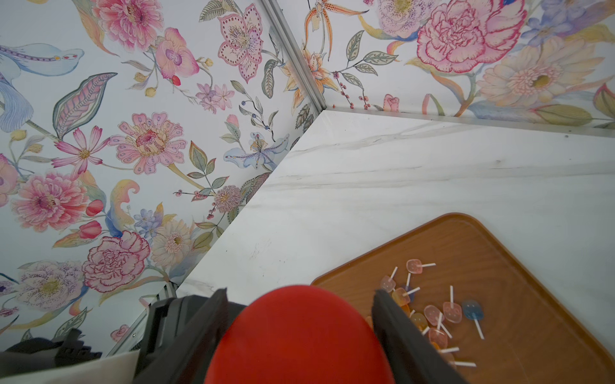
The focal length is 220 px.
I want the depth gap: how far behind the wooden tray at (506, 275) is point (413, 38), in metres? 0.150 meters
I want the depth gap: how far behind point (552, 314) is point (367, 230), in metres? 0.178 meters
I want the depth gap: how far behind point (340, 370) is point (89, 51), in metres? 0.364 meters
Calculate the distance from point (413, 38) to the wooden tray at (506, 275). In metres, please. 0.417 meters
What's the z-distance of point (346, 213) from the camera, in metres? 0.471 meters
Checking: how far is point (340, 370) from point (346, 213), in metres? 0.411 meters
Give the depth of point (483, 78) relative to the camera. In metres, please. 0.400 meters
